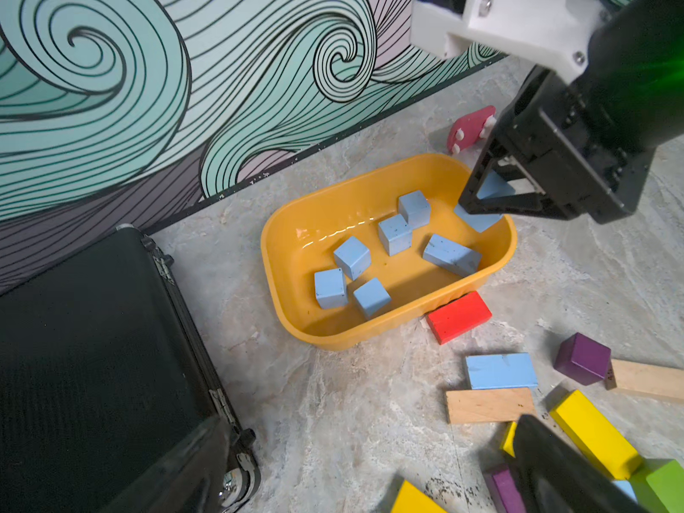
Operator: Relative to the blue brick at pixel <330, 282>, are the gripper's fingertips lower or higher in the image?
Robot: In the image, the gripper's fingertips appear lower than the blue brick at pixel <330, 282>.
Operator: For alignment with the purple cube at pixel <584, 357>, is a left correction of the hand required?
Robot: no
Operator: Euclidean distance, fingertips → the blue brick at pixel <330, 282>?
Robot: The gap is 217mm.
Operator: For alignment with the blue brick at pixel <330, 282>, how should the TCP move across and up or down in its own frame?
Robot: It's 42mm left and 69mm down in the gripper's frame.
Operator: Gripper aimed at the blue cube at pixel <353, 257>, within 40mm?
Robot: no
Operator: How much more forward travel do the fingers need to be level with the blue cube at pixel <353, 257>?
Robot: That'd be 226mm.
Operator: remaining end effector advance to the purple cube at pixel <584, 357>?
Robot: 129mm forward.
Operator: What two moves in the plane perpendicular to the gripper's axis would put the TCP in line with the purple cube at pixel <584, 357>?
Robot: Go 191mm right and 98mm down.
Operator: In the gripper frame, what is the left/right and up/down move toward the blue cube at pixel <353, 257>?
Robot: The sideways and vertical offset from the gripper's axis to the blue cube at pixel <353, 257> is 18mm left and 54mm down.
